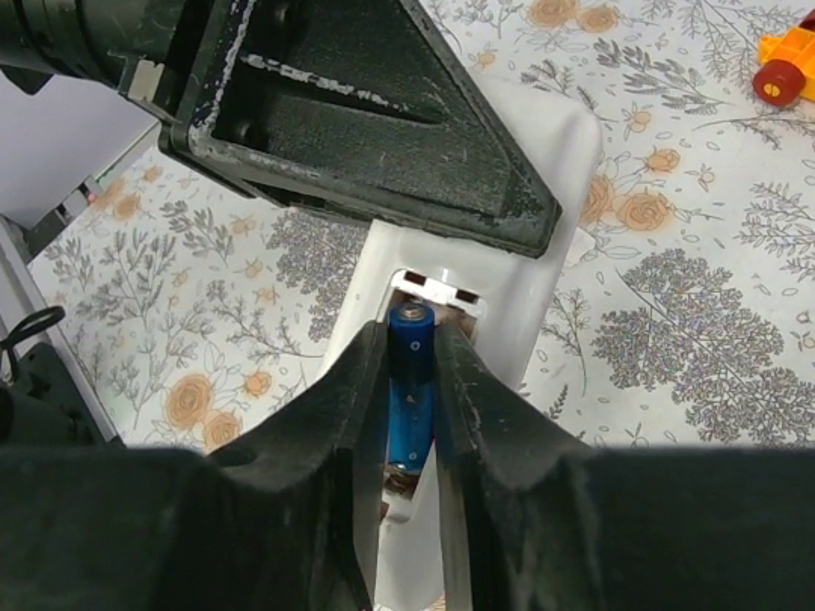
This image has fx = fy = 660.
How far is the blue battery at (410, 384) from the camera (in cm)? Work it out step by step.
True size ≈ 3.9 cm
Endpoints: (410, 471), (411, 302)
Size in the image = √((411 − 410)² + (471 − 302)²) = 169 px
Depth = focal length × true size ÷ size in the image = 660 × 3.9 ÷ 169 = 15.2 cm
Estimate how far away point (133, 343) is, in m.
0.50
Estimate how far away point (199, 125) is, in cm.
14.3
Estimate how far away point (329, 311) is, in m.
0.45
